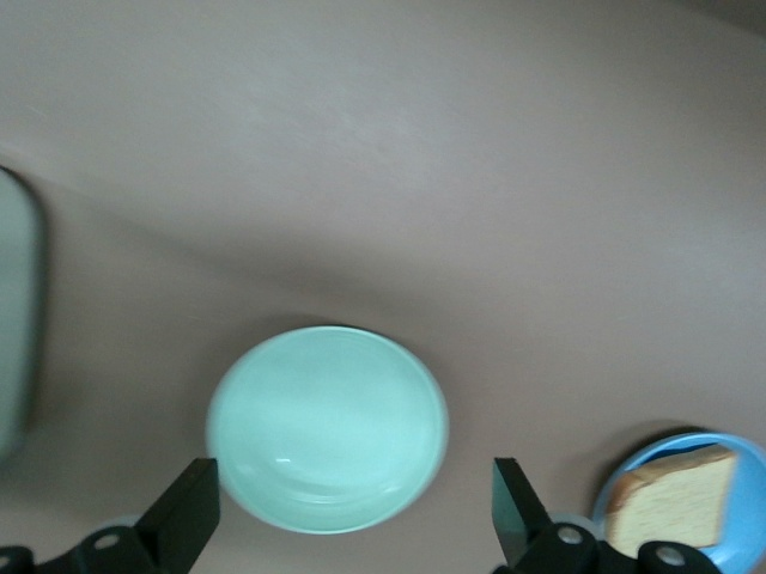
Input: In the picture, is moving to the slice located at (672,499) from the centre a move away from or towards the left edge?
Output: away from
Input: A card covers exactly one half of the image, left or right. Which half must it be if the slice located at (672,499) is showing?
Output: left
